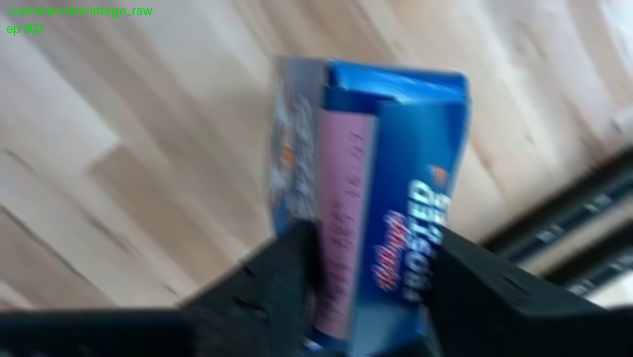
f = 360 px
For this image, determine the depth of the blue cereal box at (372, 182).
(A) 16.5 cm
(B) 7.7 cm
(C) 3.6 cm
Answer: B
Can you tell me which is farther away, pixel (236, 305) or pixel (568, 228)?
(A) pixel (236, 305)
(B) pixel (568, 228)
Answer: B
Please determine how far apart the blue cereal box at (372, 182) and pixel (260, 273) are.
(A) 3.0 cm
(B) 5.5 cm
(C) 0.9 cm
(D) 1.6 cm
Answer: A
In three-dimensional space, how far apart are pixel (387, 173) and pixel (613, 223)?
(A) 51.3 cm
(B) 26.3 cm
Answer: B
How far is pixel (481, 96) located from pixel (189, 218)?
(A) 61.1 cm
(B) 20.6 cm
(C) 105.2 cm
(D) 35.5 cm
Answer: B
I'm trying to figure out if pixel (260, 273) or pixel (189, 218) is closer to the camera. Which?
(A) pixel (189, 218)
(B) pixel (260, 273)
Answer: B
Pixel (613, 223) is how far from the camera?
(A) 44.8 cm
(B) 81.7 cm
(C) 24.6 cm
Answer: C
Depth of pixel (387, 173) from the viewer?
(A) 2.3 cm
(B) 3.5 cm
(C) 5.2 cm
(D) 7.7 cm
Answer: D
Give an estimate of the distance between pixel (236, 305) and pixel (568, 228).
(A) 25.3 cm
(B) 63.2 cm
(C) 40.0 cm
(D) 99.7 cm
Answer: A
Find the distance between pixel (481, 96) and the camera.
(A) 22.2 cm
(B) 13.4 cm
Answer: A
